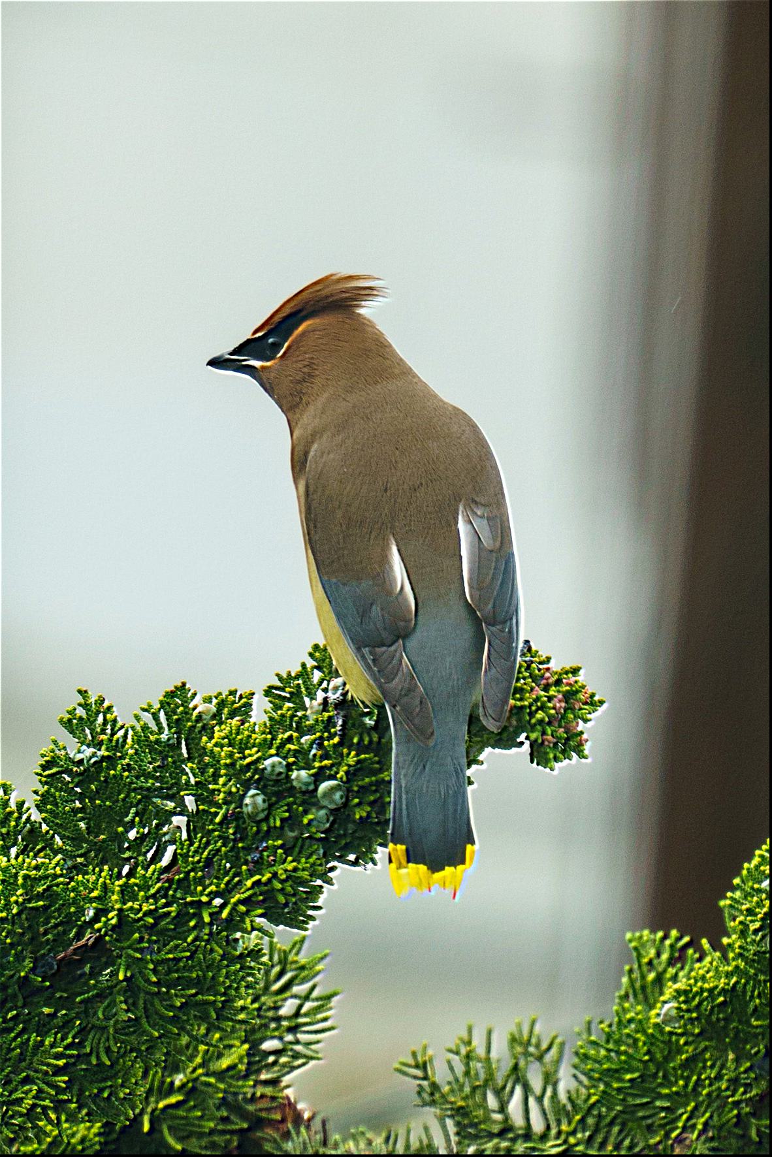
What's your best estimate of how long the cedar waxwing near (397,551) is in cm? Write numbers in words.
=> fifteen centimetres
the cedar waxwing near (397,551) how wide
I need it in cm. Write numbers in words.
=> five centimetres
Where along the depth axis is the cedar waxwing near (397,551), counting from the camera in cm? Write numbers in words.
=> forty-one centimetres
